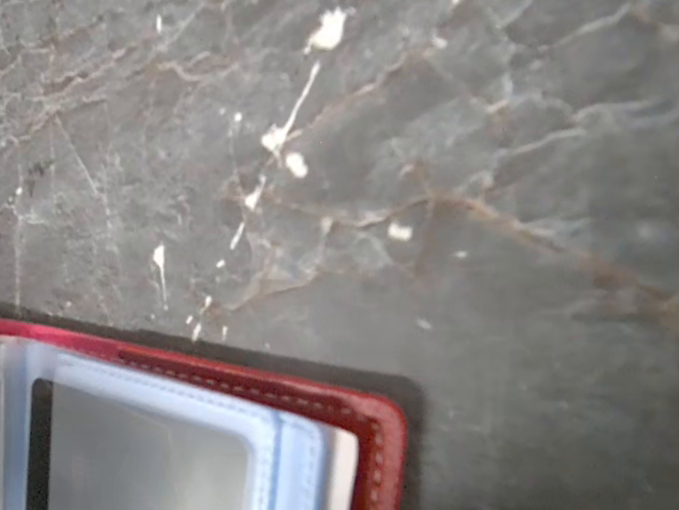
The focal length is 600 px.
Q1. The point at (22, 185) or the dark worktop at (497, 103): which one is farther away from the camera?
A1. point at (22, 185)

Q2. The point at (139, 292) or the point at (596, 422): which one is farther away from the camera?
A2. point at (139, 292)

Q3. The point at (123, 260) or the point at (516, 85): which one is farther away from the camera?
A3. point at (123, 260)

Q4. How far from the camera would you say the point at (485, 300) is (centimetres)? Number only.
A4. 9.6

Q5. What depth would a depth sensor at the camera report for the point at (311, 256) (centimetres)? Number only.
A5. 10.6

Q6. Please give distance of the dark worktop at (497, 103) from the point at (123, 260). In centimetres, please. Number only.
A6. 7.3

